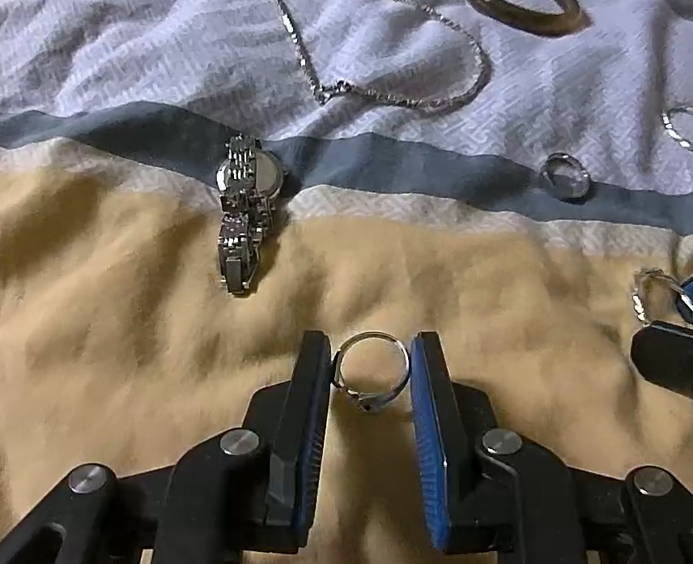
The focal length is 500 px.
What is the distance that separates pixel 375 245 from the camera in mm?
152

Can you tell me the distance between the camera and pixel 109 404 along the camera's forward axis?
121 mm

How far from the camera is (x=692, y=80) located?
0.22 metres

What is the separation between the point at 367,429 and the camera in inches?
4.91

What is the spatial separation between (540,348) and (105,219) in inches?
5.47

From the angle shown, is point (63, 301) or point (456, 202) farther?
point (456, 202)

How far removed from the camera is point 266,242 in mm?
151

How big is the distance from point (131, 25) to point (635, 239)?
23.5 cm

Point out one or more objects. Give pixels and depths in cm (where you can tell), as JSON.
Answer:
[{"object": "silver watch", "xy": [244, 209], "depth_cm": 15.4}, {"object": "small silver ring", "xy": [372, 369]}, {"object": "silver necklace", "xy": [376, 40]}]

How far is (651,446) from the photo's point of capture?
0.390ft

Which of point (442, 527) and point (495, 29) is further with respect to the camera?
point (495, 29)

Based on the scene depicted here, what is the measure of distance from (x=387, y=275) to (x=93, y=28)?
0.18 meters

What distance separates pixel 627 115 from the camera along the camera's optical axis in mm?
195

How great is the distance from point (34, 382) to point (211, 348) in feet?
0.18

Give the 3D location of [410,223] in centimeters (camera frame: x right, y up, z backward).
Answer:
(2.0, 1.8, -15.6)

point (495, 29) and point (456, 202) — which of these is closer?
point (456, 202)

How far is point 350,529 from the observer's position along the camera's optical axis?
4.40 inches

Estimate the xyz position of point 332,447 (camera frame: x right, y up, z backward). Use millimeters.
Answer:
(-4, -42, -121)
